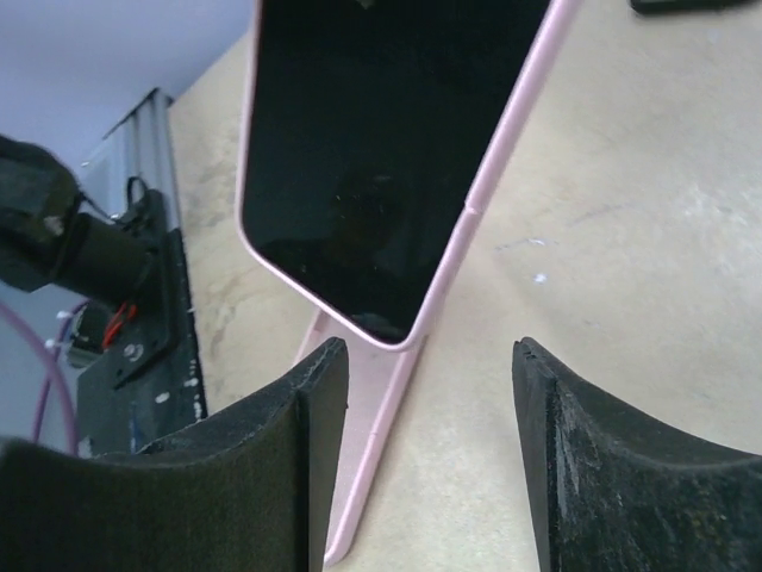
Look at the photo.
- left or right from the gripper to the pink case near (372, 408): Left
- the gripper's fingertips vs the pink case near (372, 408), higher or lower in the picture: Higher
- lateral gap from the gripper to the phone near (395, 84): 0.8 centimetres left
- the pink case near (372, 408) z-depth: 27.7 centimetres
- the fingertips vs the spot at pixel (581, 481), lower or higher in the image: Higher
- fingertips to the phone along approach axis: 3.6 centimetres
